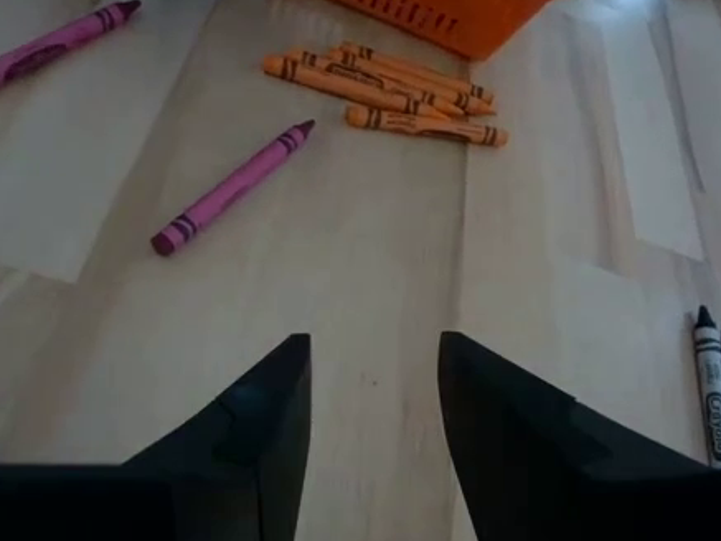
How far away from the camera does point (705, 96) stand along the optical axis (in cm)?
36.9

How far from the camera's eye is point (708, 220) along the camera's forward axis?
303 mm

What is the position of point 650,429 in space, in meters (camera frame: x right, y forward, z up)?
(0.115, 0.222, -0.063)

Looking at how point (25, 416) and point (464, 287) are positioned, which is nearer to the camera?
point (25, 416)

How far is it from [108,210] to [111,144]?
31mm

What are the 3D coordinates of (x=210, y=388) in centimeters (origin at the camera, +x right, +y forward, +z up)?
(-4.8, 17.1, -3.8)

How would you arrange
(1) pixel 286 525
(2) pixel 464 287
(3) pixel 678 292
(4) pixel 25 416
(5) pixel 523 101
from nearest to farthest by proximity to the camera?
(1) pixel 286 525 < (4) pixel 25 416 < (2) pixel 464 287 < (3) pixel 678 292 < (5) pixel 523 101

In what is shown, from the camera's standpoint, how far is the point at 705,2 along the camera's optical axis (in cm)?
44.1

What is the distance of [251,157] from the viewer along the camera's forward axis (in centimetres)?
22.0

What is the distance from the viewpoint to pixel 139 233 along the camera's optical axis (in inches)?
7.38

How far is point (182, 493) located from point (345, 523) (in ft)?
0.467

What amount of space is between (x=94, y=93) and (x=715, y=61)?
1.351 ft

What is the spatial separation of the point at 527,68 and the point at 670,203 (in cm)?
10.8

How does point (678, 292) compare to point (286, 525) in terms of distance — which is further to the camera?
point (678, 292)

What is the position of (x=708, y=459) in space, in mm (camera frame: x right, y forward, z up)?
(138, 225, -75)

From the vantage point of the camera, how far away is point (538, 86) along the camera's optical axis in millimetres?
312

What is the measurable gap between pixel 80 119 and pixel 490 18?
0.202m

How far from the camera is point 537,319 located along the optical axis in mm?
230

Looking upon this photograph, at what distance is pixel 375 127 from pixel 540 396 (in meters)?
0.191

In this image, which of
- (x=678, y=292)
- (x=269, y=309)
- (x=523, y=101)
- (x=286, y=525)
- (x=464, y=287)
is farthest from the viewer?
(x=523, y=101)

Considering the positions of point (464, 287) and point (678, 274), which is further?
point (678, 274)

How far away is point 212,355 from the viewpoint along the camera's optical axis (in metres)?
0.176

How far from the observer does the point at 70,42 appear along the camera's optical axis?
212mm
